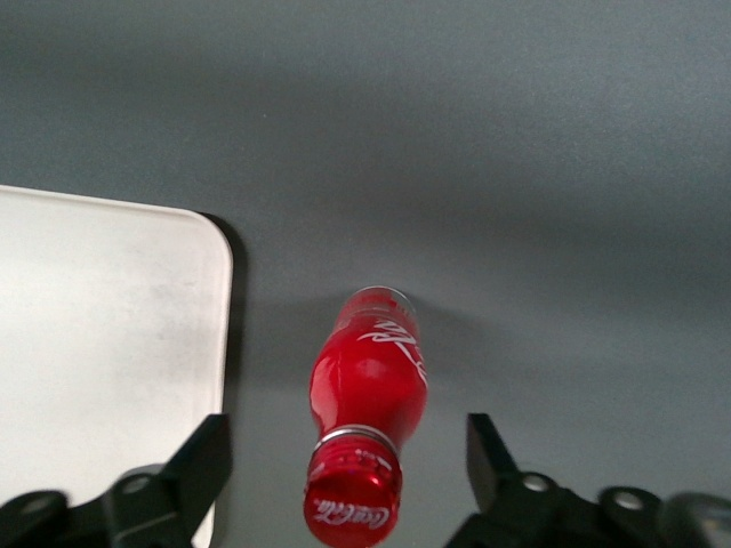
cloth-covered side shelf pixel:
not found
range to the point at <160, 296>:
291 mm
distance camera to the bottle:
146 mm
